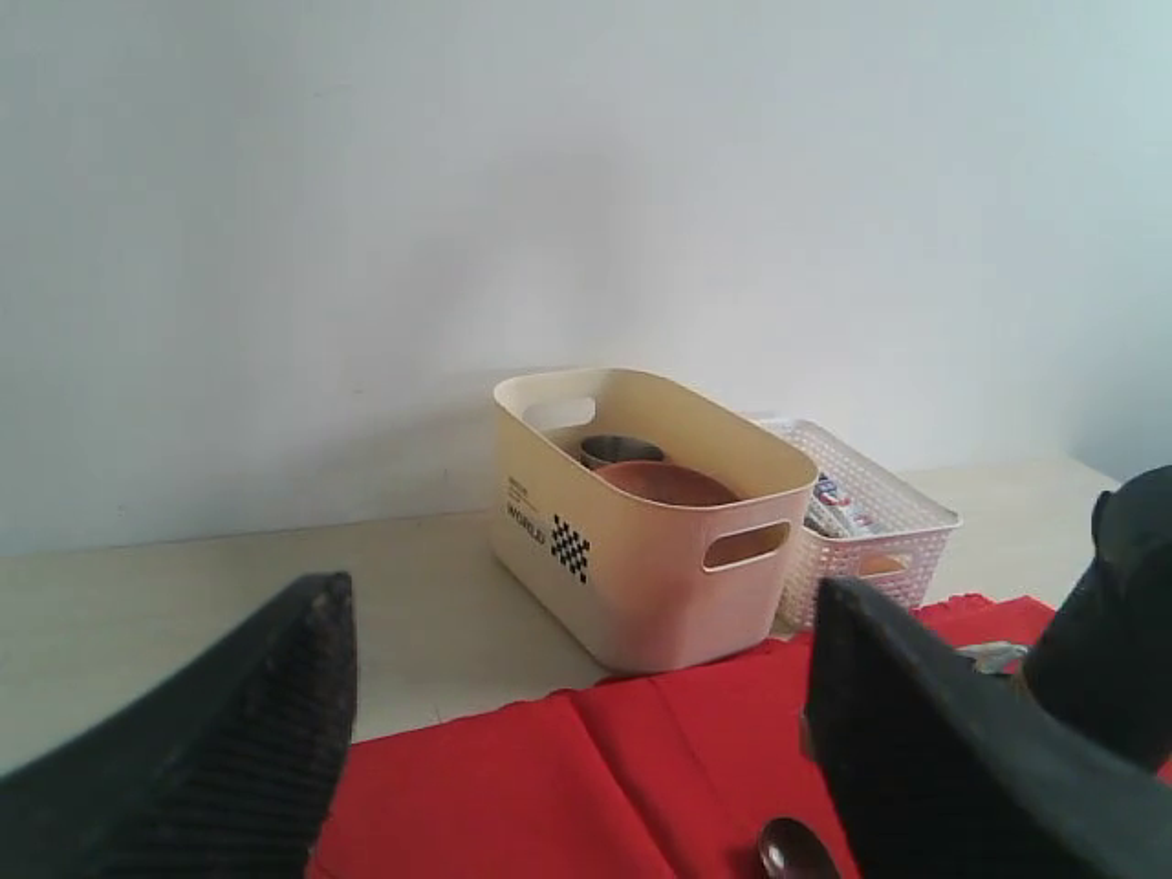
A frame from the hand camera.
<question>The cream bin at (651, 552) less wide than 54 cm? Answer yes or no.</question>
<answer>Yes</answer>
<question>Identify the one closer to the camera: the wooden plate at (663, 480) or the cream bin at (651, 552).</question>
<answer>The cream bin</answer>
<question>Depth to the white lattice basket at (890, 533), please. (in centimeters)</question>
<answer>About 67.2 cm</answer>
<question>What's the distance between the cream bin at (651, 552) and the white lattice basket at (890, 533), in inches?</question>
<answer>About 8.4 in</answer>
